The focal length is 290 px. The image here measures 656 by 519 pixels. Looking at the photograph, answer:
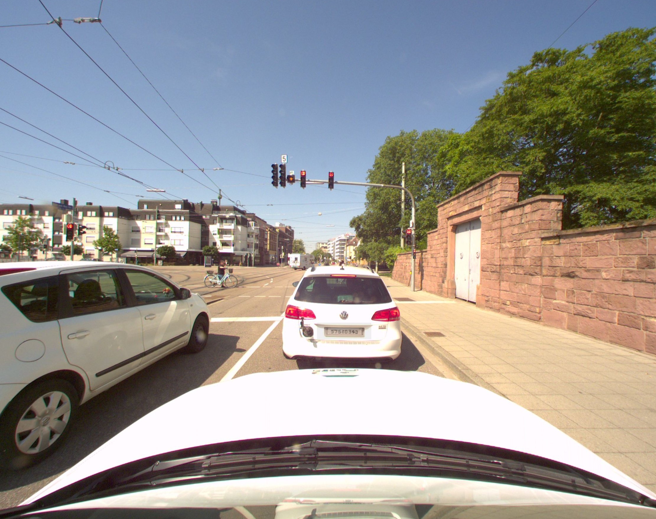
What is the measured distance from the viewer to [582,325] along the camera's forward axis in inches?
209

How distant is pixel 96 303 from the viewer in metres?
3.18

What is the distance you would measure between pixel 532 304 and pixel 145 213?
75252 millimetres

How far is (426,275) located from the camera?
46.8 ft

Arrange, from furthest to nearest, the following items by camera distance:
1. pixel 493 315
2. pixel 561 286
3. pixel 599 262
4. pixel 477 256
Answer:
pixel 477 256 > pixel 493 315 > pixel 561 286 > pixel 599 262

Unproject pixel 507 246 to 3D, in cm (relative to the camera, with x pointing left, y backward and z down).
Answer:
(-478, -755, -33)

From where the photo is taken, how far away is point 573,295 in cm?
547

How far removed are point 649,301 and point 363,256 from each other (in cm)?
4801

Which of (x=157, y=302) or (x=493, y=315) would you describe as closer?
(x=157, y=302)

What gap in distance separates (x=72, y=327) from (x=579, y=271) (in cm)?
756

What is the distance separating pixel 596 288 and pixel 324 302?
4.97 metres

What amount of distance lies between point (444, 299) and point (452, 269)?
130 centimetres

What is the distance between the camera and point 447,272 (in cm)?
1161

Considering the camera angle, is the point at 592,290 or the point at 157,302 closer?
the point at 157,302

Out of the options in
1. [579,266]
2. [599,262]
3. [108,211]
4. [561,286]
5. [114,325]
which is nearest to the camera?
[114,325]

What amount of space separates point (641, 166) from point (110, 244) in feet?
221

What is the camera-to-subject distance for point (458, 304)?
961cm

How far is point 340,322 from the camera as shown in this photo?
3.67 meters

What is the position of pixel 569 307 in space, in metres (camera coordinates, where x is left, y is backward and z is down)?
(-4.77, -5.59, 0.94)

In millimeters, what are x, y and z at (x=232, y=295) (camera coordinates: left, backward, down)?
(4136, -12573, 1572)

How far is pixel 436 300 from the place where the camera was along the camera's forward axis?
10.8 m

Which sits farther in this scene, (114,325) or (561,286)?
(561,286)

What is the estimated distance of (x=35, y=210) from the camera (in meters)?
62.8
